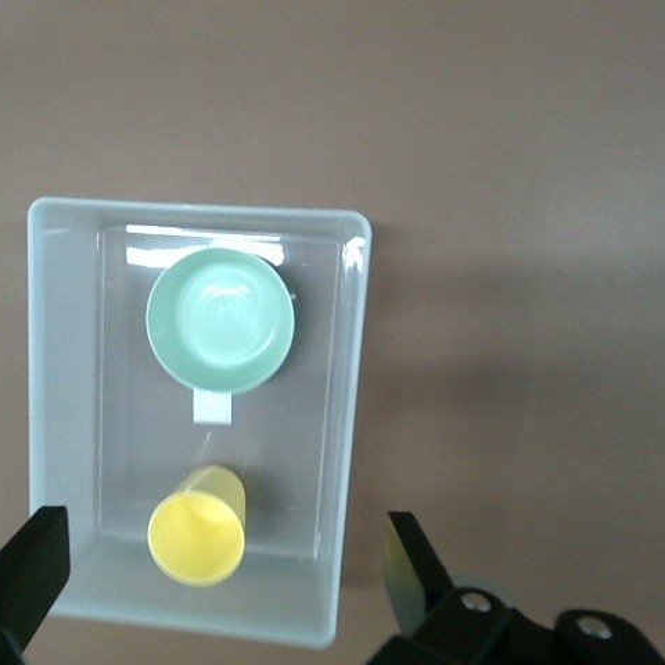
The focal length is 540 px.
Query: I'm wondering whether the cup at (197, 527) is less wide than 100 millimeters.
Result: yes
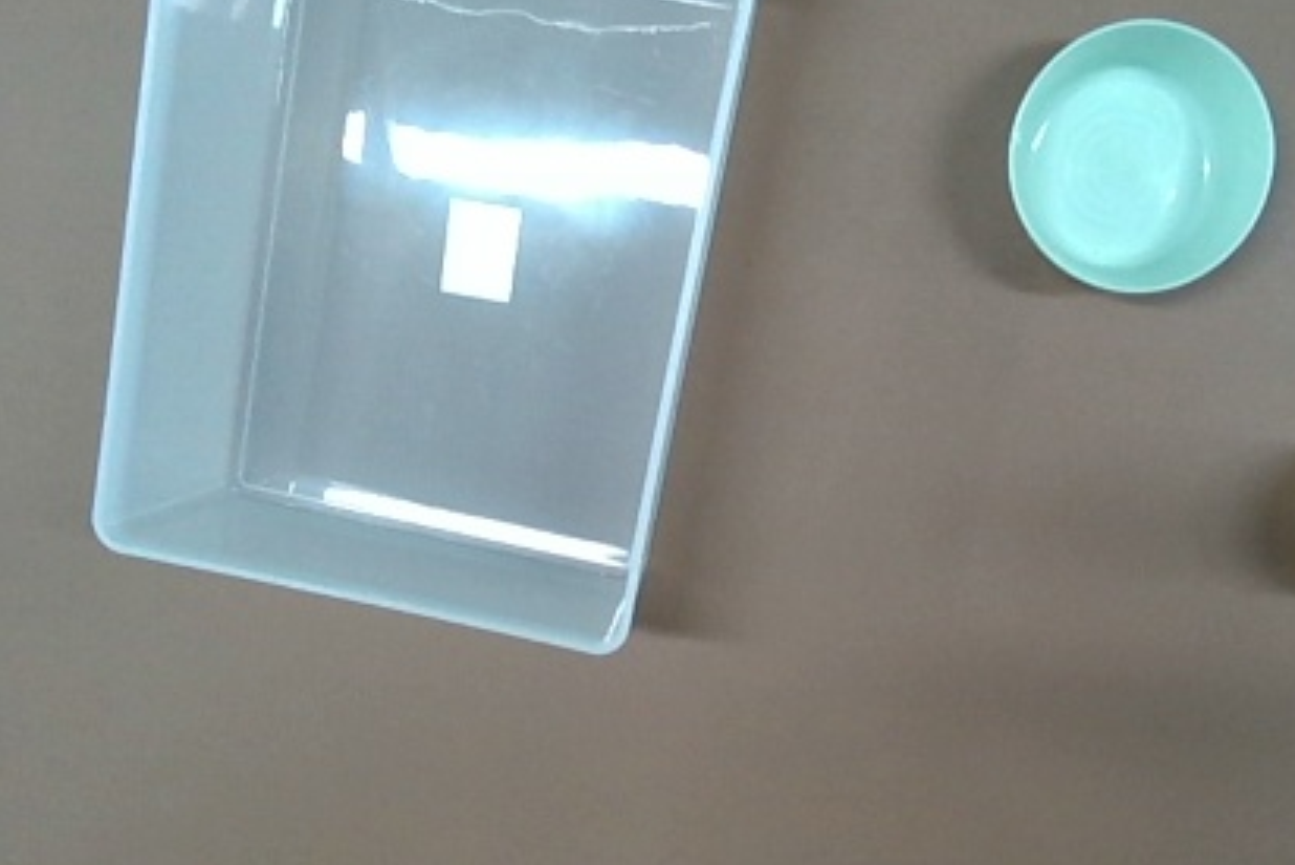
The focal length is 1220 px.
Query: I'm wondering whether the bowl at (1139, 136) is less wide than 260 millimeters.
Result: yes
